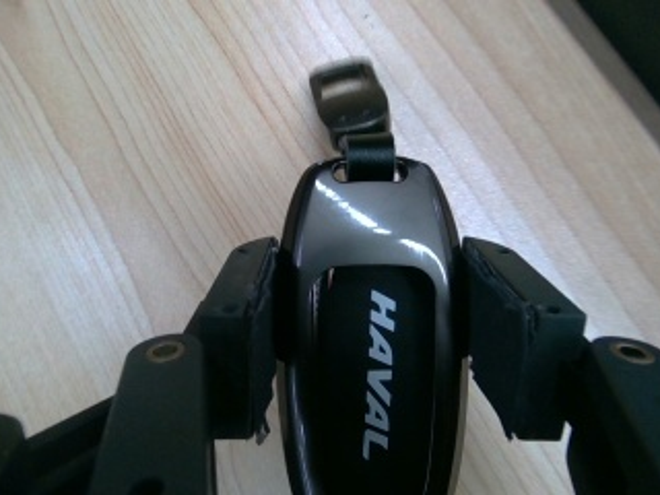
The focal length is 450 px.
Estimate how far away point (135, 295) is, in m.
0.152
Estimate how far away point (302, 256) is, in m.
0.081
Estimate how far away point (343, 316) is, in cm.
8.1
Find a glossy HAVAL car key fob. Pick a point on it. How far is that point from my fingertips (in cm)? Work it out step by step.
Where the fingertips would meet: pixel (366, 273), depth: about 11.2 cm
Glossy HAVAL car key fob: pixel (370, 339), depth: about 8.1 cm
Forward = object depth - fingertip depth = 8.1 - 11.2 = -3.1 cm
Right of the fingertips: about -0.2 cm
Down from the fingertips: about 1.0 cm
Straight-line distance = sqrt(forward^2 + right^2 + down^2) = sqrt((-3.1)^2 + (-0.2)^2 + 1.0^2) = 3.3 cm
